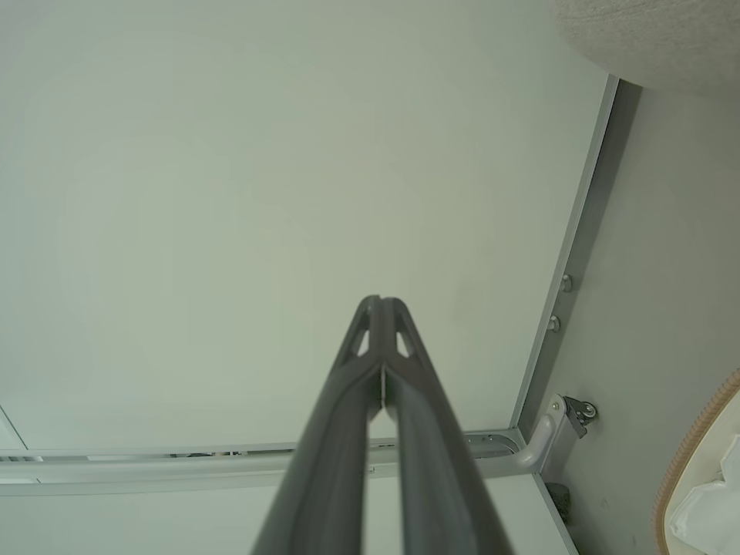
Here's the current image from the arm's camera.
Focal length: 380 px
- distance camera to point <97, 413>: 781 mm
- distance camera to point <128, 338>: 705 mm
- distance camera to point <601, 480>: 710 mm
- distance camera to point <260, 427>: 848 mm
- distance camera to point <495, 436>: 923 mm
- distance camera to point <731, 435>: 346 mm
